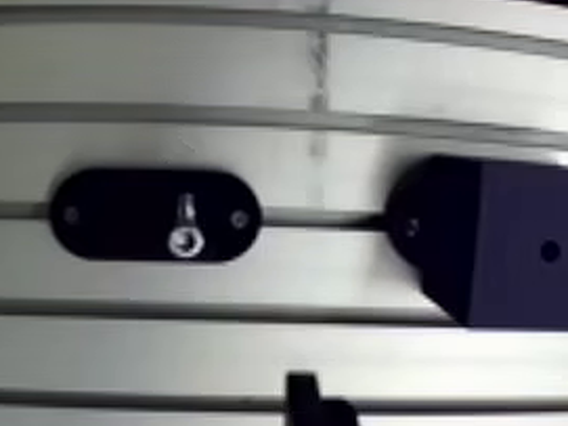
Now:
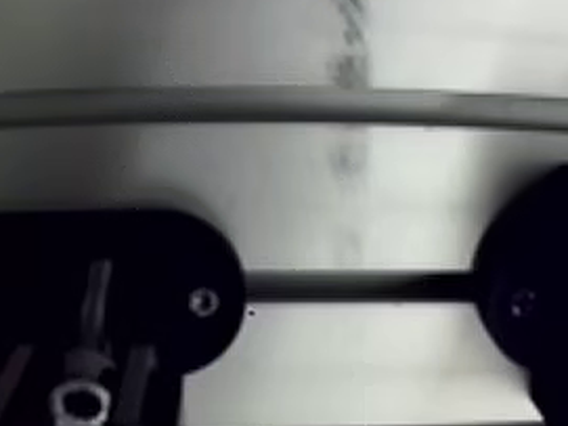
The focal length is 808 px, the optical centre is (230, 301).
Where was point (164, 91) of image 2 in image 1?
[220, 110]
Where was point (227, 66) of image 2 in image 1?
[255, 96]
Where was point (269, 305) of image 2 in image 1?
[272, 229]
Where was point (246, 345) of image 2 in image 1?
[259, 251]
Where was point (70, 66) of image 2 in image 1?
[173, 91]
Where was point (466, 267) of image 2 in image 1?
[380, 210]
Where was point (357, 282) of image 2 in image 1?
[320, 221]
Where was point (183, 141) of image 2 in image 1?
[230, 135]
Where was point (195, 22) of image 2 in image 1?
[240, 73]
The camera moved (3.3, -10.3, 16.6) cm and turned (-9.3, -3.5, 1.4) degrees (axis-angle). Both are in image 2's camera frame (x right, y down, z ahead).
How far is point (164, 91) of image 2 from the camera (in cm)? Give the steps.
In image 1: (220, 110)
Lens distortion: small
Corrected for the turn = (220, 110) rotated by (9.3, 3.5, -1.4) degrees = (264, -36)
Shift in y = -36 - 91 = -127 px
Pixels from centre = -36 - 301 = -337 px
Depth = (focal length * move down - pixels from centre * move ahead) / shift = (808 * (-10.3) - (-337) * 16.6) / (-127) = (-8322.4 - (-5594.2)) / (-127) = -2728.2 / (-127) = 21.5 cm
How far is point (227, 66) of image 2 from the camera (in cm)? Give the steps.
In image 1: (255, 96)
Lens distortion: too large to triangulate
Depth by eye: about 19.6 cm
